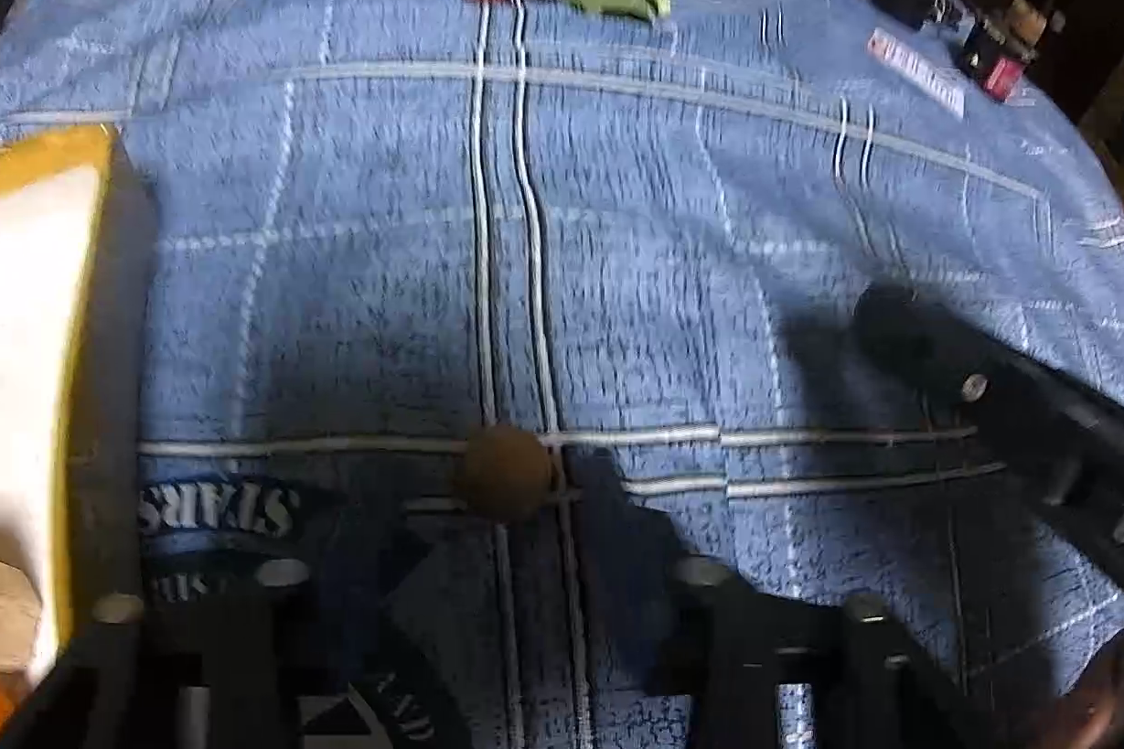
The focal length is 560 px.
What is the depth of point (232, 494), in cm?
12.6
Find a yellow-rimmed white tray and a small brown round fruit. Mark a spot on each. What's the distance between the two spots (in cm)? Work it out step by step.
Yellow-rimmed white tray: at (88, 286), depth ~ 10.9 cm
Small brown round fruit: at (504, 473), depth ~ 12.0 cm
Difference in the image plane ~ 10.7 cm
Depth difference = 12.0 - 10.9 = 1.1 cm
Straight-line distance = sqrt(difference in the image plane**2 + depth difference**2) = sqrt(10.7**2 + 1.1**2) = 10.8 cm
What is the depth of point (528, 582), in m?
0.122
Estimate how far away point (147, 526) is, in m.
0.119
